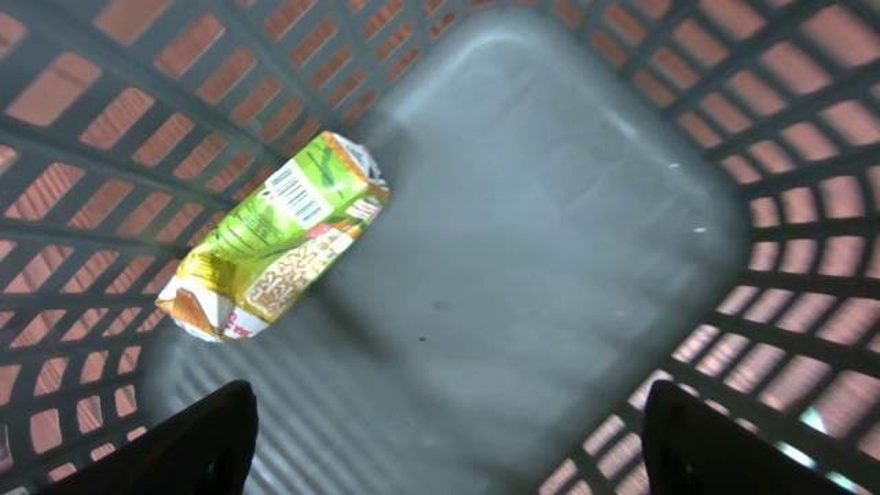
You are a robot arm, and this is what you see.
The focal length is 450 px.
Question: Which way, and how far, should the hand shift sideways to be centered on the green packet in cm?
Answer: left: 9.3

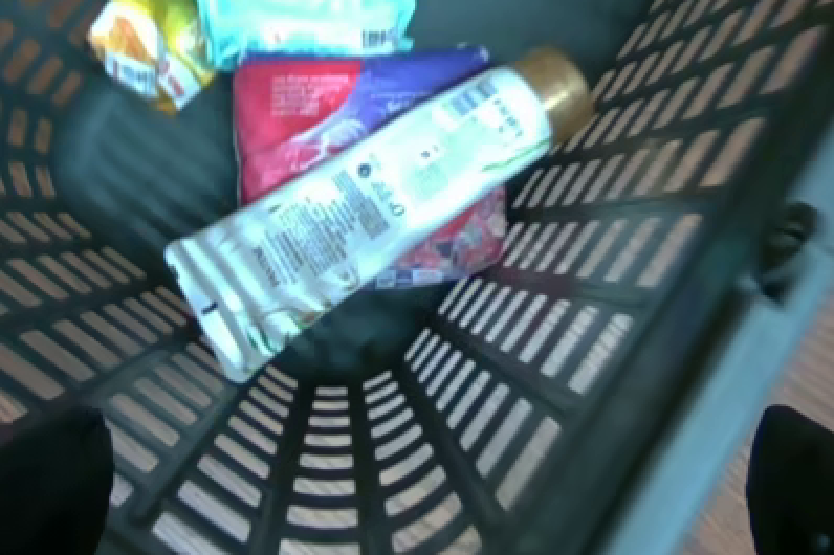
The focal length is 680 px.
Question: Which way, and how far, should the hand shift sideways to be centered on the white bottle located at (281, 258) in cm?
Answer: left: 6.1

